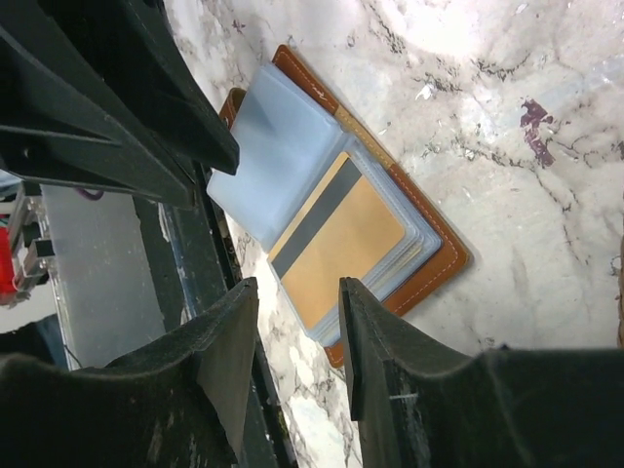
Input: What distance separates the spot at pixel <575, 340> from the camera?
Output: Around 139 mm.
Input: Would you say the spot at pixel <198, 288> or the spot at pixel <401, 176> is farther from the camera?
Output: The spot at pixel <198, 288>.
Input: Length of the straight line joining the spot at pixel <98, 235> and the spot at pixel <575, 340>?
Output: Around 524 mm.
